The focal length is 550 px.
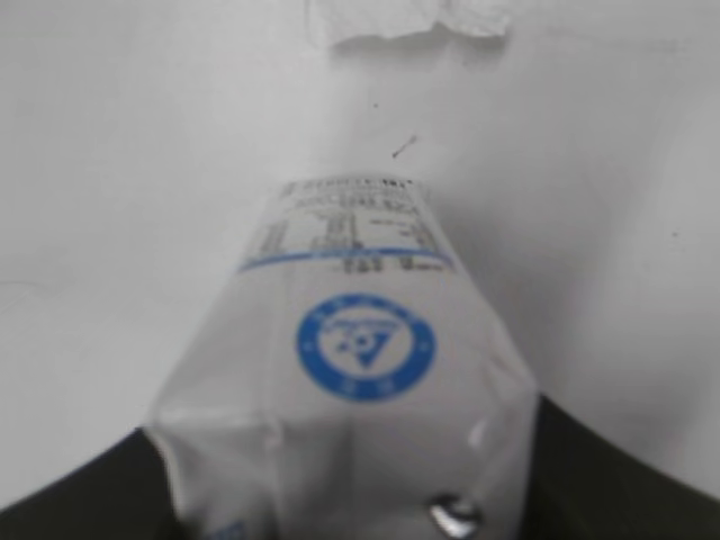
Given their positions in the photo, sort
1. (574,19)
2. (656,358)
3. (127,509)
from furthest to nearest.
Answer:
(656,358), (574,19), (127,509)

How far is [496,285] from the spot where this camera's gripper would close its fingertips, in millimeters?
62

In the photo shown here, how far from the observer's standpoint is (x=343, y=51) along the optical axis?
0.484 ft

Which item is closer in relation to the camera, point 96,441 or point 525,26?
point 525,26

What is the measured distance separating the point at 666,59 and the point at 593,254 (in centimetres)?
5.5

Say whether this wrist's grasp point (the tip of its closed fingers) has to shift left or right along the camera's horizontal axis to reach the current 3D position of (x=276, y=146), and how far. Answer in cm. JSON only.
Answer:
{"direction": "left", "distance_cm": 2.3}

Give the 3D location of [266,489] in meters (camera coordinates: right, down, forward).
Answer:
(-0.011, 0.027, 0.062)

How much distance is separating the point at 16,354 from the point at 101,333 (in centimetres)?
2.9

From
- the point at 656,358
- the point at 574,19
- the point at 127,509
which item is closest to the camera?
the point at 127,509

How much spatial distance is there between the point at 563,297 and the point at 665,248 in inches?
1.25

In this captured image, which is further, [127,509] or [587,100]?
[587,100]

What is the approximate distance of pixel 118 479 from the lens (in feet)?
0.219

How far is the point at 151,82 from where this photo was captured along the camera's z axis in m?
0.151

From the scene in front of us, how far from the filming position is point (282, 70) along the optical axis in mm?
149

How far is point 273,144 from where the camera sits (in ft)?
0.509

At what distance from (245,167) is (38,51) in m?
0.062

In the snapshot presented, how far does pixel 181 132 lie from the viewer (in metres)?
0.154

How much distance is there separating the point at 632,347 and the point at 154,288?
0.146m

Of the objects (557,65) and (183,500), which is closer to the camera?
(183,500)

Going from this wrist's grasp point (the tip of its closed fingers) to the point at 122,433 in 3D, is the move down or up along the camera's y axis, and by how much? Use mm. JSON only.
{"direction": "down", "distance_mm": 35}

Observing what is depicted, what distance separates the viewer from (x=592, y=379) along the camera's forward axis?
17.3 cm

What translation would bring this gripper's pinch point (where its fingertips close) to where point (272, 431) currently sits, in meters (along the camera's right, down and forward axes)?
(-0.009, -0.005, -0.060)

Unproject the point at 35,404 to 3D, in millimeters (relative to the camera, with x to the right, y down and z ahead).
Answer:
(-105, 50, 179)

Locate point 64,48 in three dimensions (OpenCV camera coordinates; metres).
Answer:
(-0.080, -0.054, 0.149)

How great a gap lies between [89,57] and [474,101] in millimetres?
104

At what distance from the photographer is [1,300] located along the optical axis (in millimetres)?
169

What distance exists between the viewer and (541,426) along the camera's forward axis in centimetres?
7.8
